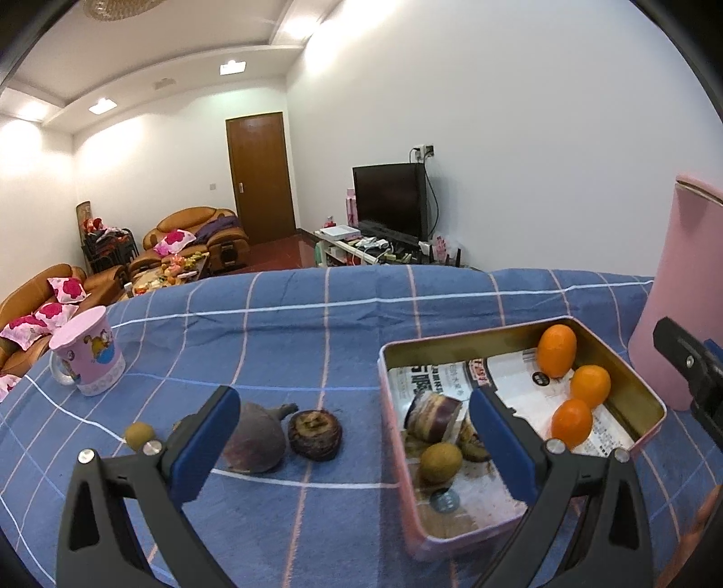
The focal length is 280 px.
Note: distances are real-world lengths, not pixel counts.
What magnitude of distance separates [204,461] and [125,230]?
4.424 metres

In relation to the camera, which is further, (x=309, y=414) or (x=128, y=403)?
(x=128, y=403)

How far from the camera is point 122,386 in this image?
9.22 inches

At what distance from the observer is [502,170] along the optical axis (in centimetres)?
101.6

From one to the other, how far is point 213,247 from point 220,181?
1.408 m

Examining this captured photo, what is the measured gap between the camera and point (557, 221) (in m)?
0.849

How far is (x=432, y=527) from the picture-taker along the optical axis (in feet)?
0.383

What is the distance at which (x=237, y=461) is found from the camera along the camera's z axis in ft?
0.469

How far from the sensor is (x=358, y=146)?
81.62 inches

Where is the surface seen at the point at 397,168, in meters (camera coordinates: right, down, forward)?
(0.258, -0.824, 1.468)

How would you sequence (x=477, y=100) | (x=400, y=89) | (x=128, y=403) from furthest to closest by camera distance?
(x=400, y=89), (x=477, y=100), (x=128, y=403)

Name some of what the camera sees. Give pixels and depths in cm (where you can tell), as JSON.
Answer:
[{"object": "purple mangosteen", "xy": [255, 437], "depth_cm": 14.9}, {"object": "cut dark fruit", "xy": [433, 410], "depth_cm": 16.3}, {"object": "pink cartoon mug", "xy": [88, 358]}, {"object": "blue checked cloth", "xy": [289, 326], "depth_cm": 27.8}, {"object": "pink tin", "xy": [651, 400]}, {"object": "small brown round fruit", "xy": [441, 457], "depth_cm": 14.1}]

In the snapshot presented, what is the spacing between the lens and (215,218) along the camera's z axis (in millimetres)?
3320

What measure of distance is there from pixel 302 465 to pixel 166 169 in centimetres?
445.8

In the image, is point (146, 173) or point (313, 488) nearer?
point (313, 488)

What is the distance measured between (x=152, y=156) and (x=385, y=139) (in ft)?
11.510

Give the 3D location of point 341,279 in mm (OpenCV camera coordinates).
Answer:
(-12, -32, 294)

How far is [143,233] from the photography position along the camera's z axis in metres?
3.135
